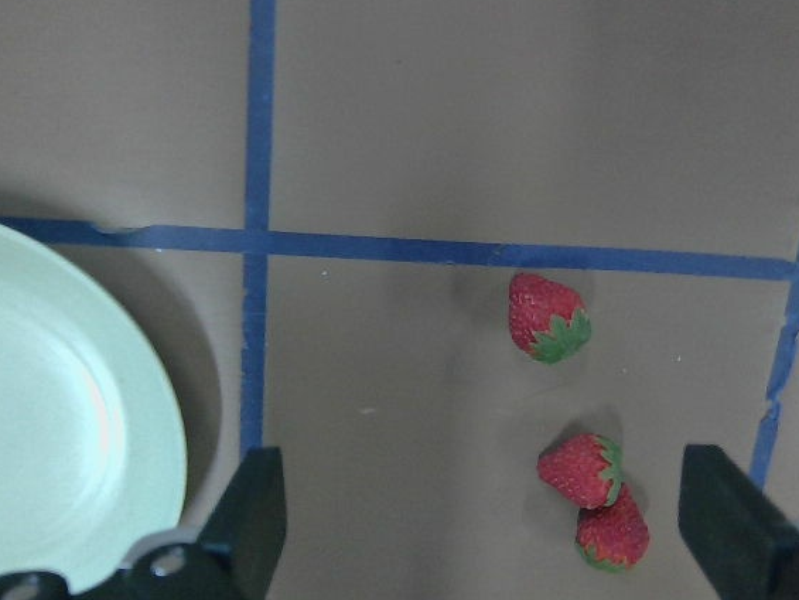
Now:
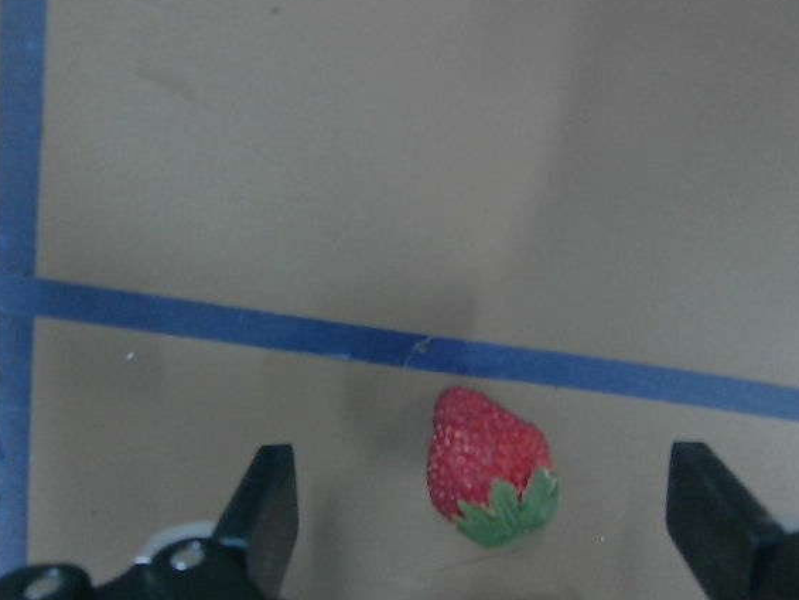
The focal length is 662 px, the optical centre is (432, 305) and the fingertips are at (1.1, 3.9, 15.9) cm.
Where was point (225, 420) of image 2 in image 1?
[382, 310]
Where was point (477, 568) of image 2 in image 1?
[546, 395]
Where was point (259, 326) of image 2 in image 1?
[399, 248]
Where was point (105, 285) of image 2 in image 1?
[308, 231]
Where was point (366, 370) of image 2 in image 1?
[465, 269]
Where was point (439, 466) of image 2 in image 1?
[516, 316]
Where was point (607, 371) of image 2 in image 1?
[614, 256]
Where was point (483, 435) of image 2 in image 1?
[542, 294]
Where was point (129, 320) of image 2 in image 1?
[323, 252]
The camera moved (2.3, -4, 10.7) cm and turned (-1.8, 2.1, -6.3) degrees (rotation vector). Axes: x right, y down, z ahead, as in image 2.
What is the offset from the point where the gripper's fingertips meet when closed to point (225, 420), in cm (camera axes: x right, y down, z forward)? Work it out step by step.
In image 1: (382, 310)
Lens distortion: small
With the camera's turn undone = (382, 310) rotated by (1.8, -2.1, 6.3) degrees = (358, 282)
Shift in y = 282 - 420 = -138 px
Pixels from centre = 282 - 305 = -23 px
Depth = (focal length * move down - pixels from centre * move ahead) / shift = (662 * (-4) - (-23) * 10.7) / (-138) = (-2648 - (-246.1)) / (-138) = -2401.9 / (-138) = 17.4 cm
Right of the camera = (x - centre x) * depth / focal length = (225 - 432) * 17.4 / 662 = -5.4 cm
Down from the camera = (y - centre y) * depth / focal length = (420 - 305) * 17.4 / 662 = 3.0 cm
From the fingertips = (right, down, depth) - fingertips = (-5.4, 3.0, 17.4) - (1.1, 3.9, 15.9) = (-6.5, -0.9, 1.5) cm
Between the fingers? no
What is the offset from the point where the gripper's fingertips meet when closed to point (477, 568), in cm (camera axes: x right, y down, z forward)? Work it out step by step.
In image 1: (546, 395)
Lens distortion: small
With the camera's turn undone = (546, 395) rotated by (1.8, -2.1, 6.3) degrees = (511, 384)
Shift in y = 384 - 568 = -184 px
Pixels from centre = 384 - 305 = 79 px
Depth = (focal length * move down - pixels from centre * move ahead) / shift = (662 * (-4) - 79 * 10.7) / (-184) = (-2648 - 845.3) / (-184) = -3493.3 / (-184) = 19.0 cm
Right of the camera = (x - centre x) * depth / focal length = (477 - 432) * 19.0 / 662 = 1.3 cm
Down from the camera = (y - centre y) * depth / focal length = (568 - 305) * 19.0 / 662 = 7.5 cm
From the fingertips = (right, down, depth) - fingertips = (1.3, 7.5, 19.0) - (1.1, 3.9, 15.9) = (0.2, 3.6, 3.1) cm
Between the fingers? no
